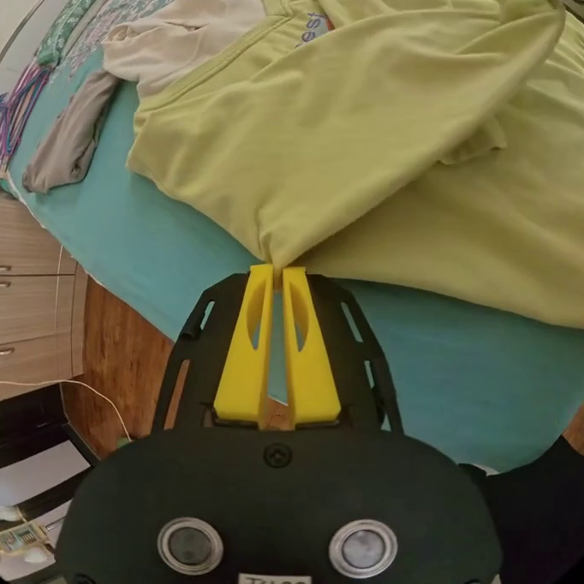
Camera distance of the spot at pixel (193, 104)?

That's 21.5 centimeters.

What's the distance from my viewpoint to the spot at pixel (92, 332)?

It's about 125.1 centimeters away.

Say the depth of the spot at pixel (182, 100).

Looks like 22.3 centimeters.

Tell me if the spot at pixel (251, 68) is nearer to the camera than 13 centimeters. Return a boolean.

False

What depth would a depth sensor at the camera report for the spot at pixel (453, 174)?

Roughly 14.5 centimeters.

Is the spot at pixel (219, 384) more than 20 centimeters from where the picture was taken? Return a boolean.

False

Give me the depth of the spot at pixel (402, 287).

Around 18.8 centimeters.

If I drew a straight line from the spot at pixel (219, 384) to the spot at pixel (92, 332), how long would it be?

roughly 176.5 centimeters

